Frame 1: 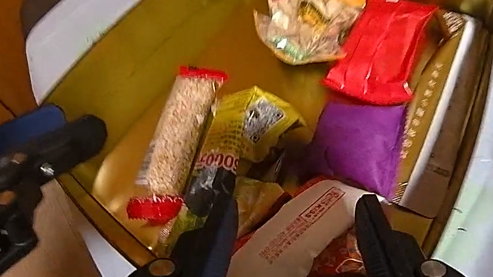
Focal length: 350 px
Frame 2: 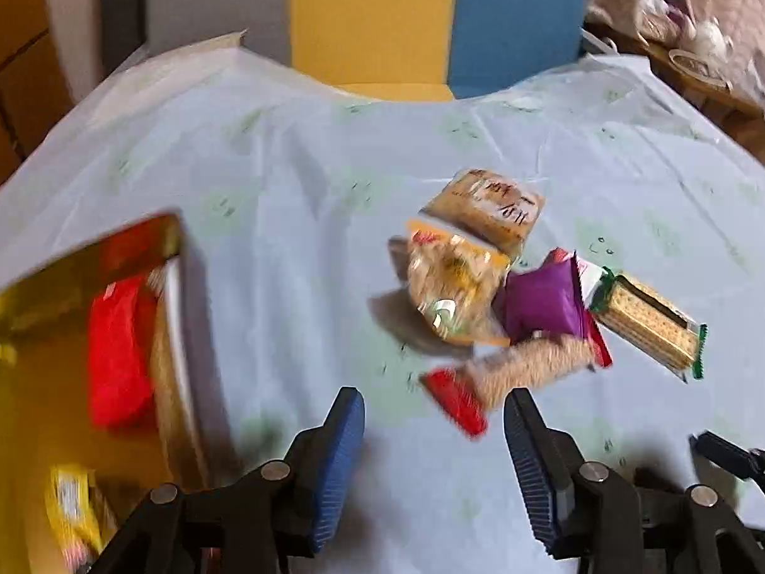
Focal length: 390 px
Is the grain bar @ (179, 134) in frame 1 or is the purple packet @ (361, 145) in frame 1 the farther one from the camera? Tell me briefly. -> The grain bar.
